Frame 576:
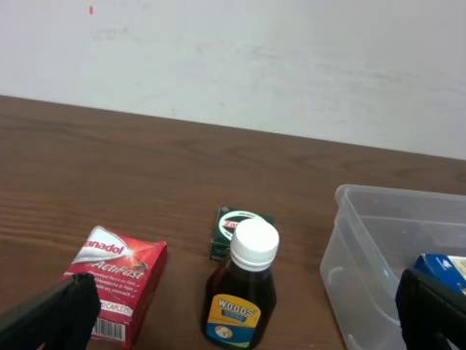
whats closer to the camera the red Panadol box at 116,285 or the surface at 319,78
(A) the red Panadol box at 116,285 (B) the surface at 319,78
(A) the red Panadol box at 116,285
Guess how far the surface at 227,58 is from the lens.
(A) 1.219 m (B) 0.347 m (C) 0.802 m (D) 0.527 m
(D) 0.527 m
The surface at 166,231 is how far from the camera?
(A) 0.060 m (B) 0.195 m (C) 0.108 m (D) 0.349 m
(D) 0.349 m
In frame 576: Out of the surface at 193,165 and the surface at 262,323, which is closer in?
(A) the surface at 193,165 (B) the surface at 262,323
(B) the surface at 262,323
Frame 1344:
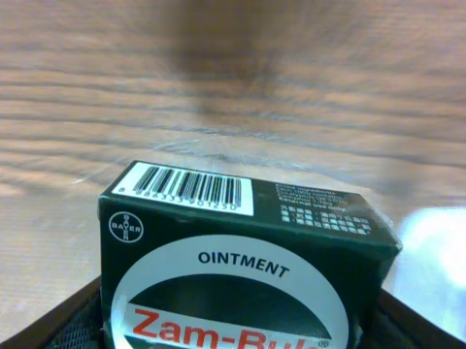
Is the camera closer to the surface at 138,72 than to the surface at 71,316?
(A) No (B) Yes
(A) No
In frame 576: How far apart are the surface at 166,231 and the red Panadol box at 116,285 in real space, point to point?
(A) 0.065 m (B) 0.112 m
(B) 0.112 m
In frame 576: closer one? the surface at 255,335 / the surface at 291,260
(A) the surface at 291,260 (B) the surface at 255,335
(B) the surface at 255,335
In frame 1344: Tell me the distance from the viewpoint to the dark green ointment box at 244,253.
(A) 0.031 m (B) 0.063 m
(B) 0.063 m
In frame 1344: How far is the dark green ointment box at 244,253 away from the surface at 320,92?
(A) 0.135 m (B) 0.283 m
(A) 0.135 m
